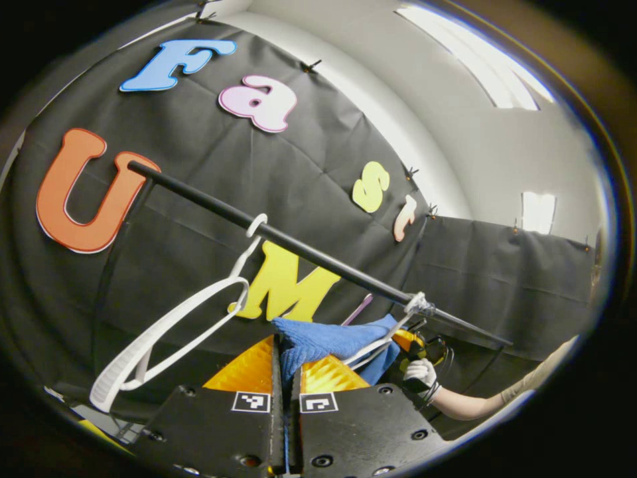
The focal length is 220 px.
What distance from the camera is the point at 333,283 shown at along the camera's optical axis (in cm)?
74.2

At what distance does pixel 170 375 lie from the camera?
0.409 meters

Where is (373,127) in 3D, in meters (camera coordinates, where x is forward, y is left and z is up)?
(0.762, -0.250, 0.525)

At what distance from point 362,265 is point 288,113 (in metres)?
0.654

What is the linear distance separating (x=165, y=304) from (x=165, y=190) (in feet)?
1.013

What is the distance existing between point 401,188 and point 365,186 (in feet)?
0.912

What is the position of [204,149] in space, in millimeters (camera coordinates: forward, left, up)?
(403, 256, 241)

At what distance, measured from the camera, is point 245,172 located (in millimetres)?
480

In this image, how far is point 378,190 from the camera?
82.1 centimetres

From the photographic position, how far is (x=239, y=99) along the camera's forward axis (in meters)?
0.415

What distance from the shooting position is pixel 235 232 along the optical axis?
1.587 feet

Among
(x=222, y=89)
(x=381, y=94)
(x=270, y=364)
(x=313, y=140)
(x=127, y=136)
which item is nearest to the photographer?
(x=270, y=364)

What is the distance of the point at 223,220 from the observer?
459mm

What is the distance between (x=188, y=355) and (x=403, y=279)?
3.429ft

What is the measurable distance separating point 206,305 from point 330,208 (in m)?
0.493

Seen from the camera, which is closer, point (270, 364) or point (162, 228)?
point (270, 364)

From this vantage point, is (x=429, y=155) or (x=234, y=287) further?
(x=429, y=155)

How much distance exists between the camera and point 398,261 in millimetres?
991

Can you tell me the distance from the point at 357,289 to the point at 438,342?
0.396 metres

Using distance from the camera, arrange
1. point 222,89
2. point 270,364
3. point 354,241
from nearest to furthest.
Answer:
point 270,364, point 222,89, point 354,241

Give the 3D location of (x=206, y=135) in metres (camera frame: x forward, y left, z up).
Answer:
(0.395, 0.253, 0.282)

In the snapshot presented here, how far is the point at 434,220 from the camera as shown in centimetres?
112.3

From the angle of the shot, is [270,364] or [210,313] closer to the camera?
[270,364]
